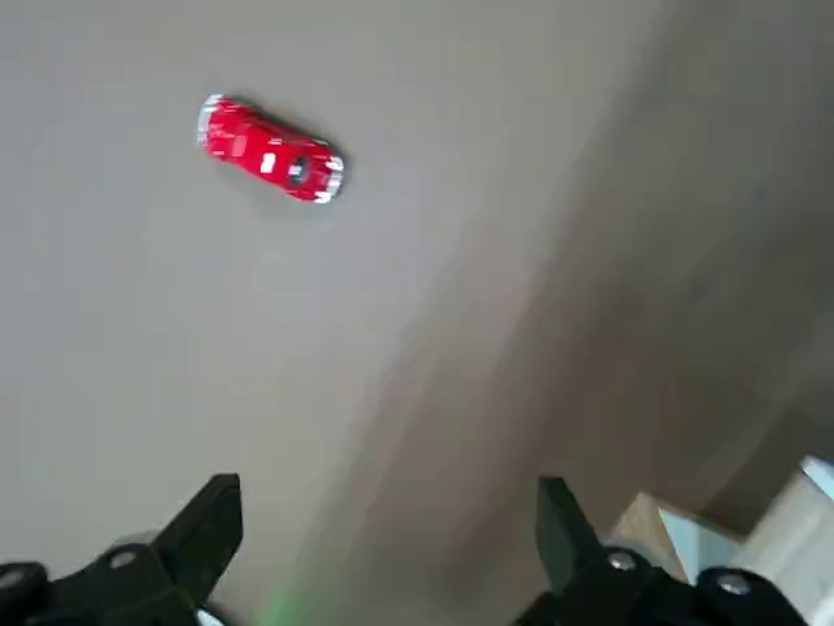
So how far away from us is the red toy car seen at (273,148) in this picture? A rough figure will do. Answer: ~37 centimeters
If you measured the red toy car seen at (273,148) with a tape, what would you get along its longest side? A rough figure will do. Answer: ~13 centimeters
